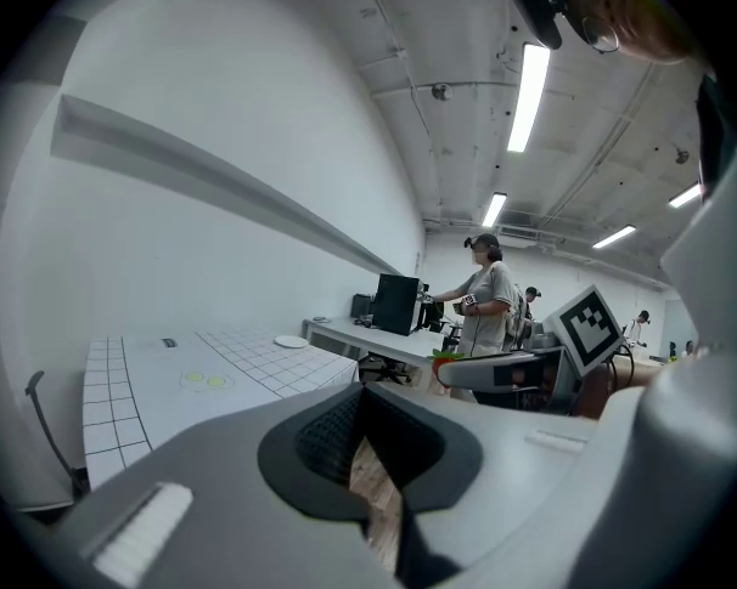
**Question:** Work out how far pixel (246, 362) is from the camera's viewpoint. Roughly is fine.
**Answer:** 51cm

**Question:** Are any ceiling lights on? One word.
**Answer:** Yes

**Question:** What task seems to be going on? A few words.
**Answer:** Handling objects with hand-held grippers

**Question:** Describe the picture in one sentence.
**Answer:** A fisheye view past a gripper's dark jaws shows a white room with a grid-marked table, a person in a cap standing at a desk with a black box-like object, and more people in the background.

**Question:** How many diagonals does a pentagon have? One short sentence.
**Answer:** A pentagon has five diagonals.

